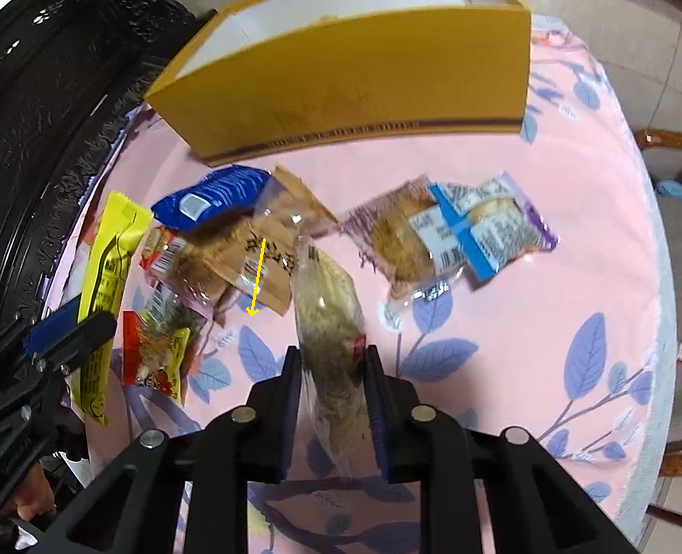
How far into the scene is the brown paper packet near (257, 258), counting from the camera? 21.2 cm
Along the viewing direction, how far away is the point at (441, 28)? 14.3 cm
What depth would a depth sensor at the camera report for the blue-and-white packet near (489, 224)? 17.0 cm
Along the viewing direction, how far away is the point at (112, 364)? 26.8 cm
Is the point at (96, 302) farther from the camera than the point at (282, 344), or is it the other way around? the point at (282, 344)
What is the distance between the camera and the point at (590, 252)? 16.7 cm
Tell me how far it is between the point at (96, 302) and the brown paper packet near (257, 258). 11.4 cm
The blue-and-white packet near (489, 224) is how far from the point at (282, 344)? 16.0 cm
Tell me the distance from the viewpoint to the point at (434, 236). 18.1 cm
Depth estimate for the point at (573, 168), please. 19.0 cm
